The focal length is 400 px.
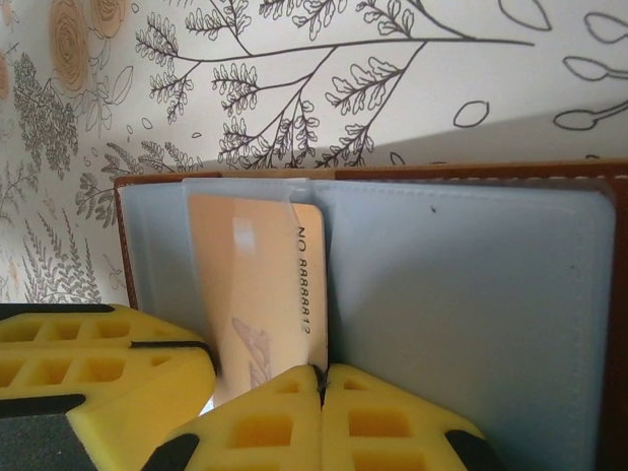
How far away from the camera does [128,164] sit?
15.2 centimetres

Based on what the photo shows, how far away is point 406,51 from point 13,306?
13.6cm

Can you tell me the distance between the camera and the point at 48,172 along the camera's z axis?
212 millimetres

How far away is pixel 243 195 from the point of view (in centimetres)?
9.8

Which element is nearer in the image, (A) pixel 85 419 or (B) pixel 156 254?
(A) pixel 85 419

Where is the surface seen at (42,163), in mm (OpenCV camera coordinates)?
(-149, -39, 215)

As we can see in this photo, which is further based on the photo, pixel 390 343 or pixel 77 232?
pixel 77 232

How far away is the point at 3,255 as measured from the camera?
0.312 m

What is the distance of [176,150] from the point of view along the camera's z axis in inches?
5.10

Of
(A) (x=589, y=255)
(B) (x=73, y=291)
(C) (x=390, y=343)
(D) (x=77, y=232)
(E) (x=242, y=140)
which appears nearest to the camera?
(A) (x=589, y=255)

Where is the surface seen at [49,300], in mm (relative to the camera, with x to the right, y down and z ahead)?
(-172, 42, 255)

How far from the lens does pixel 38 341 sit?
111 millimetres

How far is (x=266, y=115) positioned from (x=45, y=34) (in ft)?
0.495

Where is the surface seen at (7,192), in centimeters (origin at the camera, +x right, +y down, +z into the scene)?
(-21.1, -3.0, 27.1)

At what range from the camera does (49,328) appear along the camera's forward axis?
4.60 inches

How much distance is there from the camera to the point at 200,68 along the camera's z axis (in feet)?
0.373

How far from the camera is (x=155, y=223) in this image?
0.130 metres

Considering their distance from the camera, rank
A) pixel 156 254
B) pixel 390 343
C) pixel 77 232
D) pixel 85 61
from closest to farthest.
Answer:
1. pixel 390 343
2. pixel 156 254
3. pixel 85 61
4. pixel 77 232

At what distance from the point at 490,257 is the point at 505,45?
0.113 feet

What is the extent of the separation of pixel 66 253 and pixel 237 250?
0.163 m

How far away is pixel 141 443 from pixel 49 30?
0.180 metres

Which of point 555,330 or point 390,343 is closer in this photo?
point 555,330

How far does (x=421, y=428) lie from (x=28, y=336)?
11.5 cm
